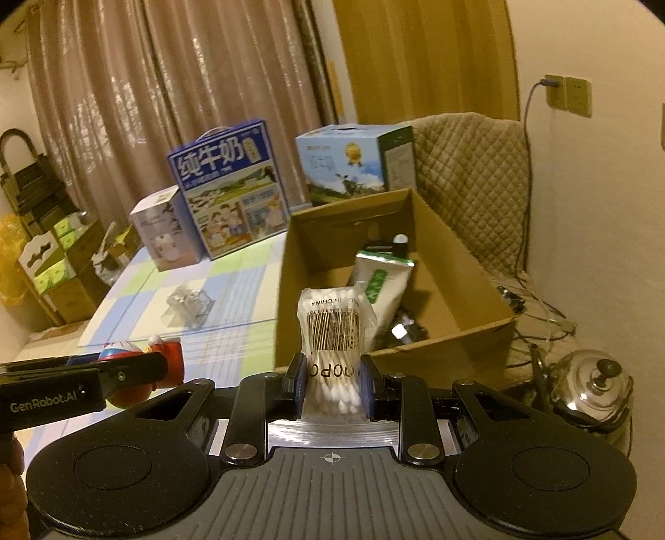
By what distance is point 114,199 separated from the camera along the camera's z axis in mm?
1592

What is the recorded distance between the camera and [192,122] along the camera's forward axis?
140.8 centimetres

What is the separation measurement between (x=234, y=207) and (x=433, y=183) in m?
0.52

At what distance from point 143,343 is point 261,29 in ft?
5.07

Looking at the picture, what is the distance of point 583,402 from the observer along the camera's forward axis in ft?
1.30

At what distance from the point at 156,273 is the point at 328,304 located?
757 millimetres

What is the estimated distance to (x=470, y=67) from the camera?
0.64m

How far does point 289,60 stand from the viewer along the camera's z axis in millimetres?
1235

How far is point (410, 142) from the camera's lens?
621 millimetres

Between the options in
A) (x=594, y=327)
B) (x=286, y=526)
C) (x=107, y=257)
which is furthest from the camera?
(x=107, y=257)

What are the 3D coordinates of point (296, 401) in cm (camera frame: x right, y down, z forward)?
(-1.1, 3.7, 9.6)

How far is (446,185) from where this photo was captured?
2.560ft

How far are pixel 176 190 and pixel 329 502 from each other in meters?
0.76

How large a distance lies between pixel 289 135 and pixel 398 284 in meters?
1.38

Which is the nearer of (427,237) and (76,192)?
(427,237)

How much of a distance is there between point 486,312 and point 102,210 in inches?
86.72

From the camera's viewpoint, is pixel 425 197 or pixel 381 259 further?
pixel 425 197

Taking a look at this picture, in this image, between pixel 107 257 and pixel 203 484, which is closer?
pixel 203 484

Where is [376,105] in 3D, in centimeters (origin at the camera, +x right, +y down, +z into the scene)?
(12.2, -48.1, 71.9)

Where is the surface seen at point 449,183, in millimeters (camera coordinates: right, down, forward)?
(324, -285, 778)

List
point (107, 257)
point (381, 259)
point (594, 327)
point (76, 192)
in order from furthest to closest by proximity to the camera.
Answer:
1. point (76, 192)
2. point (107, 257)
3. point (594, 327)
4. point (381, 259)

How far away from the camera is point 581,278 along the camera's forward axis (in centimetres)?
64.3

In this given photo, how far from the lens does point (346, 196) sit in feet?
2.38
